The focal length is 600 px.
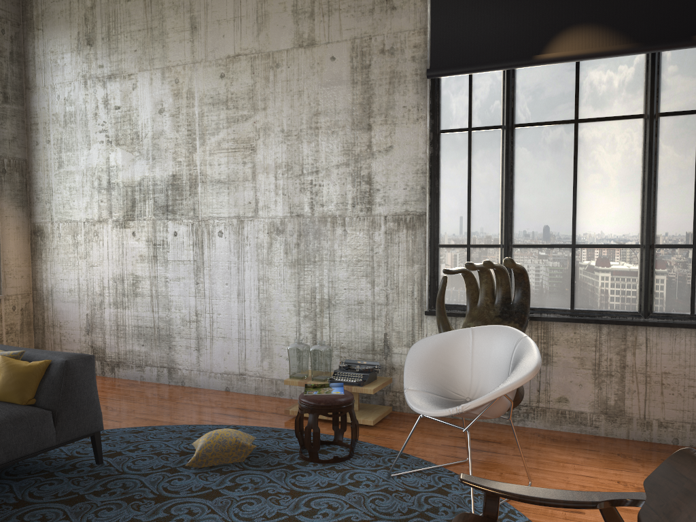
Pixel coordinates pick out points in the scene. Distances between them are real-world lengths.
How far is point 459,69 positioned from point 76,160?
185 inches

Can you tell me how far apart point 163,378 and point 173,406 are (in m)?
1.02

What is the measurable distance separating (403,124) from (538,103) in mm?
1184

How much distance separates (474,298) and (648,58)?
2.33 meters

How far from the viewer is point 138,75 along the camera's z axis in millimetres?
6735

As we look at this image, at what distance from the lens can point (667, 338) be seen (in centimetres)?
474

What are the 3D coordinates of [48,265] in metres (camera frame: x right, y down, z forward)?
(-3.73, -0.19, 7.50)

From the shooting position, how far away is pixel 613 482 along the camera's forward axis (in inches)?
159

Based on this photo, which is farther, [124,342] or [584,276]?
[124,342]

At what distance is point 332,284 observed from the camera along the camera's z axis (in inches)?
233

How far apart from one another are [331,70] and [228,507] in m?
4.04

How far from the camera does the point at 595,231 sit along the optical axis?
5004mm

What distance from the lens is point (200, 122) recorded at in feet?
21.1

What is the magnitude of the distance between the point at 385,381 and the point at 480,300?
117cm

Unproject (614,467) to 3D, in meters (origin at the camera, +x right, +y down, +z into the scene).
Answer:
(1.89, 1.34, 4.29)

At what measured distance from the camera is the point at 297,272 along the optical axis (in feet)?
19.9

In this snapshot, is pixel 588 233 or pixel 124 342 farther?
pixel 124 342

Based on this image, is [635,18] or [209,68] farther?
[209,68]

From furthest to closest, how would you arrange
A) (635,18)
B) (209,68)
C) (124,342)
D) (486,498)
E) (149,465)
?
1. (124,342)
2. (209,68)
3. (635,18)
4. (149,465)
5. (486,498)

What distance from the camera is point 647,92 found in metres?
4.78

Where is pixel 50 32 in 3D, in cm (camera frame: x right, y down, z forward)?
(-357, -298, 724)

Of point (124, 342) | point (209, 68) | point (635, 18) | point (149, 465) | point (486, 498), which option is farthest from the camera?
point (124, 342)

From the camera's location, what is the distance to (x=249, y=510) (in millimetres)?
3614
